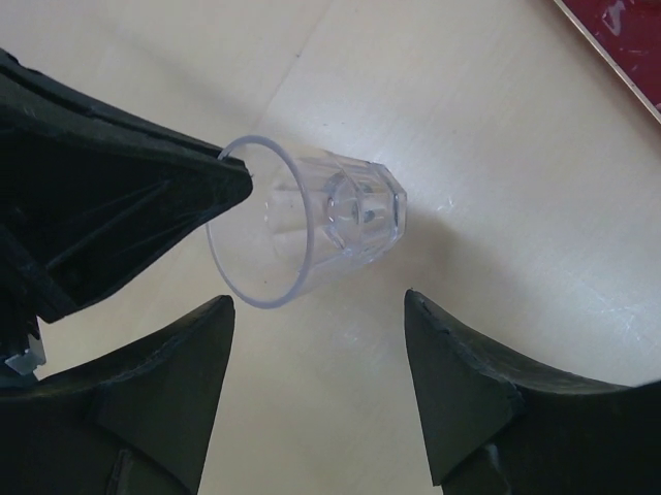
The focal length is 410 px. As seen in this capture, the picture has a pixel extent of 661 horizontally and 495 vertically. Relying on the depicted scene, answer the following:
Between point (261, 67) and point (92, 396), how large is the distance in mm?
305

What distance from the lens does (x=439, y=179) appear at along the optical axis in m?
0.257

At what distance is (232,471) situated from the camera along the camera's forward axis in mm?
311

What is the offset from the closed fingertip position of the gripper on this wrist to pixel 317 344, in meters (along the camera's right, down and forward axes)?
(-0.005, 0.047, 0.138)

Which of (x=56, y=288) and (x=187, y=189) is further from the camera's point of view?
(x=187, y=189)

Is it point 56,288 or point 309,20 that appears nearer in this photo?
point 56,288

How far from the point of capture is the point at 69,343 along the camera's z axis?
1.295 feet

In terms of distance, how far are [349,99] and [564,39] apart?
134 millimetres

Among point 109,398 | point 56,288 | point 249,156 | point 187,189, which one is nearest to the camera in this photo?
point 109,398

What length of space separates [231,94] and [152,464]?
0.303m

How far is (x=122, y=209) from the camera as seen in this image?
5.46 inches

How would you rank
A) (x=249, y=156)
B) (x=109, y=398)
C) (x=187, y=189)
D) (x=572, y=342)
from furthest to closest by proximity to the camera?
1. (x=572, y=342)
2. (x=249, y=156)
3. (x=187, y=189)
4. (x=109, y=398)

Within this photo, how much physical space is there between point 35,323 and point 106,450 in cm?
8.3

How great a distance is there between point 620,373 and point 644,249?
6.7cm

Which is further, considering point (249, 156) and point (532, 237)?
point (532, 237)

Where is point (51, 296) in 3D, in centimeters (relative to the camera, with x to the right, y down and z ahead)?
(-8.9, 1.5, 12.8)

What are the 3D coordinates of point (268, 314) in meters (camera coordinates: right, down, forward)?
(-0.048, 0.047, 0.305)

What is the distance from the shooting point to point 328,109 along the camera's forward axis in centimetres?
29.2

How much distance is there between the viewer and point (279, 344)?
29.9 centimetres

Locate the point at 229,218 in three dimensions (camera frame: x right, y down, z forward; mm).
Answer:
(-49, -16, 197)

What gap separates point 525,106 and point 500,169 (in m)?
0.039

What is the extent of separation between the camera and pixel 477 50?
0.251 meters

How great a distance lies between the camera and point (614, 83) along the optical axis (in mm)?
221

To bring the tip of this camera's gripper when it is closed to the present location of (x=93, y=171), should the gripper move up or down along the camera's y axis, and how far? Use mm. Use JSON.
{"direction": "up", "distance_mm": 44}

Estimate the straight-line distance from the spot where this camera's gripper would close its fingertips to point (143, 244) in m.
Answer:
0.069

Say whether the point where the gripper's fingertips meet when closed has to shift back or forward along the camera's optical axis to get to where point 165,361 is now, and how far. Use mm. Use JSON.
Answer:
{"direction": "back", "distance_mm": 61}

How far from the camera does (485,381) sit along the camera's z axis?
0.072 m
